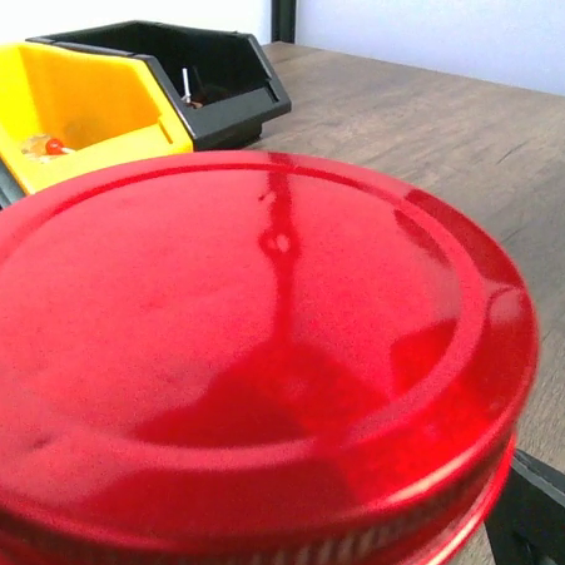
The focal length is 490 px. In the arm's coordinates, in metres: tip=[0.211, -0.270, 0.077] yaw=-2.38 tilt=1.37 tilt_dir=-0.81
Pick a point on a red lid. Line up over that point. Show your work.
Red lid: pixel (325, 353)
Going straight down, the gripper lands at: (276, 481)
Error right in the image ≈ 0.004 m
Error up in the image ≈ -0.019 m (as if seen from straight overhead; perspective puts the point's pixel above the landing spot)
Image right, in the arm's axes = (cos(yaw), sin(yaw)) = (cos(-2.38), sin(-2.38)) = (-0.724, -0.690)
Image up, in the arm's axes = (-sin(yaw), cos(yaw)) = (0.690, -0.724)
Move = error right · image right + error up · image up = 0.004 · (-0.724, -0.690) + (-0.019) · (0.690, -0.724) = (-0.016, 0.011) m
Target = tip + move = (0.211, -0.270) + (-0.016, 0.011) = (0.195, -0.259) m
Length of the move = √((-0.016)² + 0.011²) = 0.019 m
Already lined up (within 0.02 m)? 0.019 < 0.02, so yes
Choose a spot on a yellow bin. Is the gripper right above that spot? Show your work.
Yellow bin: pixel (102, 104)
Going straight down, the gripper lands at: (276, 481)
Error right in the image ≈ -0.126 m
Error up in the image ≈ 0.316 m
Image right, in the arm's axes = (cos(yaw), sin(yaw)) = (cos(-2.38), sin(-2.38)) = (-0.724, -0.690)
Image up, in the arm's axes = (-sin(yaw), cos(yaw)) = (0.690, -0.724)
Move = error right · image right + error up · image up = -0.126 · (-0.724, -0.690) + 0.316 · (0.690, -0.724) = (0.309, -0.142) m
Target = tip + move = (0.211, -0.270) + (0.309, -0.142) = (0.520, -0.412) m
Length of the move = √(0.309² + (-0.142)²) = 0.340 m
Lined up (within 0.02 m)? 0.340 ≥ 0.02, so no
